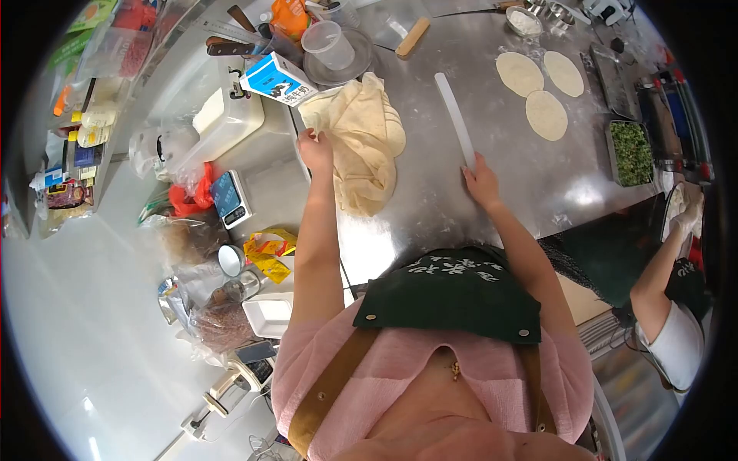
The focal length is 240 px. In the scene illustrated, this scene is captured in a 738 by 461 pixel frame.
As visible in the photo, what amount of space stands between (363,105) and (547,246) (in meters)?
0.92

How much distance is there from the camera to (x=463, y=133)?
465 millimetres

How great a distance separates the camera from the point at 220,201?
2.294 ft

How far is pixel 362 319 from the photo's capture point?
27.5 centimetres

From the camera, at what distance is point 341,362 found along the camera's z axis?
23.3cm

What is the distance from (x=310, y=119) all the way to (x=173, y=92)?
1.603 feet

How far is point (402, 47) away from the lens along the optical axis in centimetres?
44.9

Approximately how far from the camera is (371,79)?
0.48 m

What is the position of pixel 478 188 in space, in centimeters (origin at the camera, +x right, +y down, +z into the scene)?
(25.1, -10.9, 45.0)

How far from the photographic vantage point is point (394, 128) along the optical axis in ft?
1.69

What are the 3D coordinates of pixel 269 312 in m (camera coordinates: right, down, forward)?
(-0.347, 0.282, 0.824)

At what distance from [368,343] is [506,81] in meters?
0.65

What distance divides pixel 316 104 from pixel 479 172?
444 millimetres

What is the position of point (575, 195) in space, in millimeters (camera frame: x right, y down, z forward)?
(581, -118, 429)

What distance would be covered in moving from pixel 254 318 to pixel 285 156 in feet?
1.86

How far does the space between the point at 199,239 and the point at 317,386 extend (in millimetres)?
708

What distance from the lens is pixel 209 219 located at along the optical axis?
2.335ft

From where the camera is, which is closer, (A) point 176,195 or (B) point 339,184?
(B) point 339,184

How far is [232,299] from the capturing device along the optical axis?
0.72 meters

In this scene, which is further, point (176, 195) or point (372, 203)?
point (176, 195)
